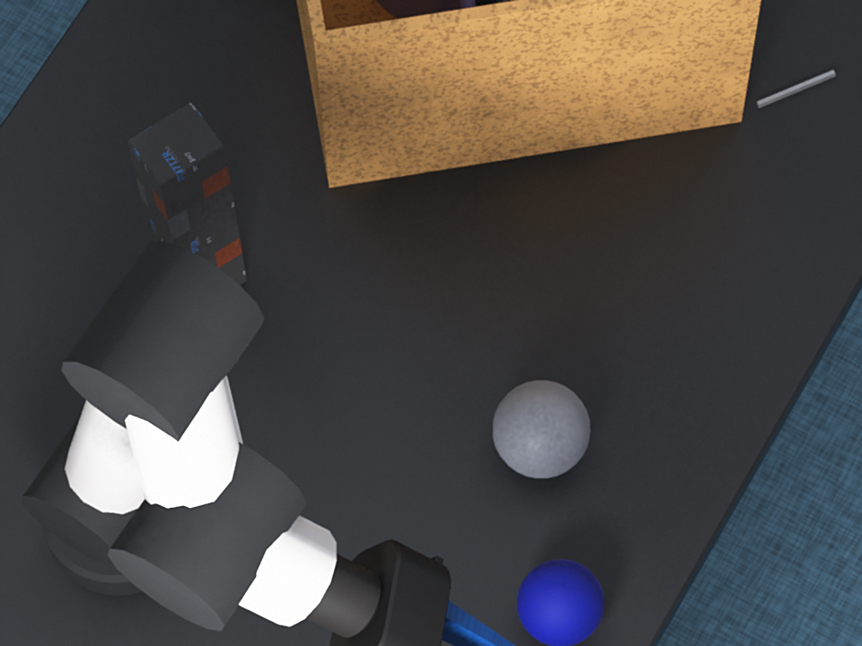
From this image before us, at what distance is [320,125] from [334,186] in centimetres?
5.0

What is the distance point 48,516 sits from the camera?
2.154 metres

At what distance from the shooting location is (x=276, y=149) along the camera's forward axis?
2361 mm

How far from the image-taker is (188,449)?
5.995 ft

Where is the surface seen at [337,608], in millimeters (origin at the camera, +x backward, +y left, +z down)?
(-1896, 54, 165)

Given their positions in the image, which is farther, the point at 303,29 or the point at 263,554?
the point at 303,29

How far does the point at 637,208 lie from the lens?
233.9cm

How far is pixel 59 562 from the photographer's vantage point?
2.216 m

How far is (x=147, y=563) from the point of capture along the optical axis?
1827mm

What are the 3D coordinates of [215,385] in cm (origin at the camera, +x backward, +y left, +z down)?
(-182.9, 12.0, 3.5)

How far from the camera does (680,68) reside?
226.9cm

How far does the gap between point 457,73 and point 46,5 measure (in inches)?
39.91

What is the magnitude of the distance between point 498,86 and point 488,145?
3.56 inches

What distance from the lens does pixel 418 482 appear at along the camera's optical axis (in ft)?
7.418

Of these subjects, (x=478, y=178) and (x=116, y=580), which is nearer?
(x=116, y=580)

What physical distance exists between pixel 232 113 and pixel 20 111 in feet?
0.503

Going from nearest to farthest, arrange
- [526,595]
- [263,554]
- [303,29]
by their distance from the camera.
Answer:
[263,554]
[526,595]
[303,29]
